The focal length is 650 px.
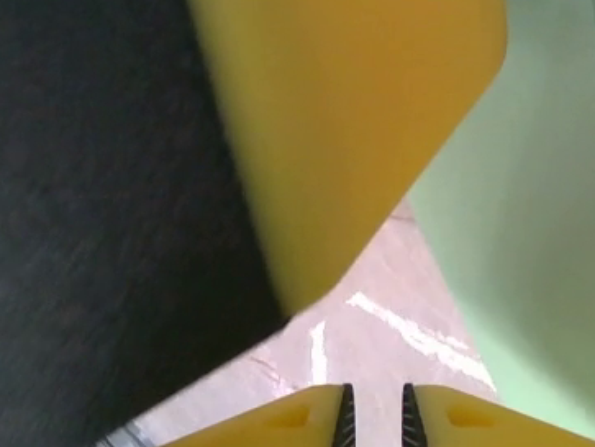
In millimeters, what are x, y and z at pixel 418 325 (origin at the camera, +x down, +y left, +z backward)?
(20, -24, -127)

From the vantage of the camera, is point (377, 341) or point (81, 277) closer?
point (81, 277)

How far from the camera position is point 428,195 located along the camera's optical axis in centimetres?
11.1

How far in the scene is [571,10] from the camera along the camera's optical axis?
0.259 feet

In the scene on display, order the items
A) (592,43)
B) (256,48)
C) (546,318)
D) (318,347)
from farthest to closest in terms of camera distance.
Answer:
(318,347) → (546,318) → (592,43) → (256,48)

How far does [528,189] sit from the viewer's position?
0.10 meters

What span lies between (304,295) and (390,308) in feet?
0.26

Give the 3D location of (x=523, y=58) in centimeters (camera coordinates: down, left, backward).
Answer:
(-2.3, -3.2, -8.7)

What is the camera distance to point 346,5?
4.9 cm

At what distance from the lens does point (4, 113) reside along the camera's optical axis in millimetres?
44

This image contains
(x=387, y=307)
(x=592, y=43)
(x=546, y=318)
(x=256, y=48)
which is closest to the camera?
(x=256, y=48)

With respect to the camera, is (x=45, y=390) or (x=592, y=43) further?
(x=592, y=43)

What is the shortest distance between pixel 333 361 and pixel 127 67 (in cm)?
12.1

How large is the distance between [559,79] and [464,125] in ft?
0.06

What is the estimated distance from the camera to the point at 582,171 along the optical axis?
8.7 centimetres

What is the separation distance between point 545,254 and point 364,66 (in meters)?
0.06

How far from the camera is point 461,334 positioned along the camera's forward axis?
4.67 inches

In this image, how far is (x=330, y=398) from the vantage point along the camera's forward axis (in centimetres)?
8.5

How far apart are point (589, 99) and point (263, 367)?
4.95 inches

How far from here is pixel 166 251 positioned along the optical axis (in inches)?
1.97

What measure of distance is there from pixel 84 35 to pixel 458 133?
7.1 cm

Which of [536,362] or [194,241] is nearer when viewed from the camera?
[194,241]

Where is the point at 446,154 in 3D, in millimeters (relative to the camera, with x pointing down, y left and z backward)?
(-11, -25, -104)
